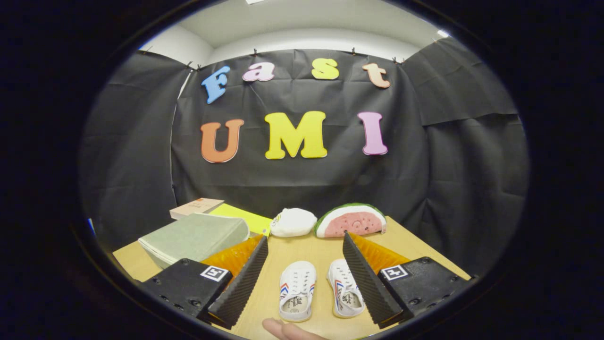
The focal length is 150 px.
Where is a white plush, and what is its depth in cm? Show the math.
Position in the image: (293, 222)
Opposite edges: (269, 223), (317, 221)
Size in the image = √((317 - 269)² + (223 - 221)²) = 48 px
Physical size ≈ 16.9 cm
Depth = focal length × physical size / size in the image = 150 × 16.9 / 48 = 52.8 cm
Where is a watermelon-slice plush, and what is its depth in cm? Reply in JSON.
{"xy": [351, 220], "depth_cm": 49.2}
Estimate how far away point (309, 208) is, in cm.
75.7
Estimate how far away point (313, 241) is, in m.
0.467
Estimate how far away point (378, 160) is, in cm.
74.4
